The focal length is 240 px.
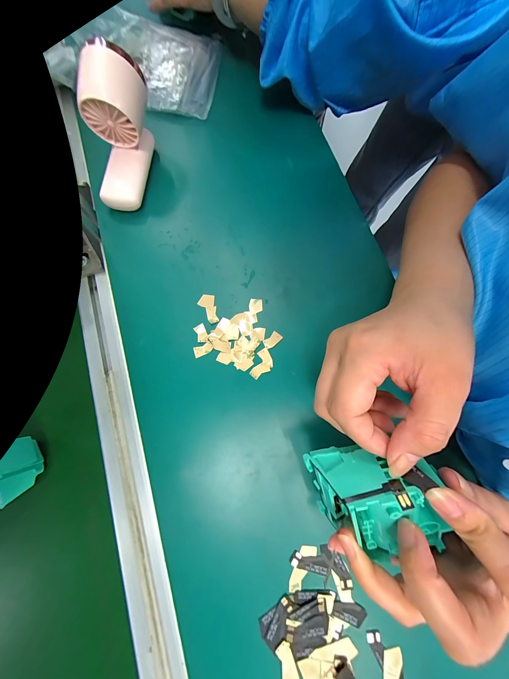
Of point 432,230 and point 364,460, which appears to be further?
point 432,230

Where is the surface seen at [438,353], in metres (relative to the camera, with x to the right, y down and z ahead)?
(0.099, 0.007, 0.127)

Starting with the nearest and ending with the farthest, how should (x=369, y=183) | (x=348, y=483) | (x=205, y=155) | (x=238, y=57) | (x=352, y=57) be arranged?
(x=348, y=483)
(x=352, y=57)
(x=205, y=155)
(x=238, y=57)
(x=369, y=183)

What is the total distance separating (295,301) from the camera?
0.847 feet

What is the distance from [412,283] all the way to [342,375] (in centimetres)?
9.8

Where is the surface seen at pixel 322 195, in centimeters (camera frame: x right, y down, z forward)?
(8.7, -18.6, 30.4)

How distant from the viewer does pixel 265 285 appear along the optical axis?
0.26 metres

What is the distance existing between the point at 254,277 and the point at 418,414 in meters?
0.20

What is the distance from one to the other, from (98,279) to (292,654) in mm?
389

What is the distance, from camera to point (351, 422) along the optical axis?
13.4 centimetres

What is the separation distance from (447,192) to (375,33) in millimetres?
156

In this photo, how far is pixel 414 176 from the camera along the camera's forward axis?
0.59 m

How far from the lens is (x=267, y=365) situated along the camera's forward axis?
0.24 meters

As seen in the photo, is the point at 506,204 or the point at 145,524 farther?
the point at 145,524

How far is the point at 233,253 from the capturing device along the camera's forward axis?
0.879 feet

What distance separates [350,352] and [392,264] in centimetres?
59.7

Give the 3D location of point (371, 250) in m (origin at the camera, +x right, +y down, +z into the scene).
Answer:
(0.135, -0.103, 0.272)

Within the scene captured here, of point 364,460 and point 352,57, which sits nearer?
point 364,460

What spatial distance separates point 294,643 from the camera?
0.19 meters

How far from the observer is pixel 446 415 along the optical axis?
0.12m

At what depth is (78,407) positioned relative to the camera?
269 millimetres

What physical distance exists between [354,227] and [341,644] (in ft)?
1.29

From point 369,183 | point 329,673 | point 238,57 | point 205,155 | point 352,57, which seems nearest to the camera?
point 329,673
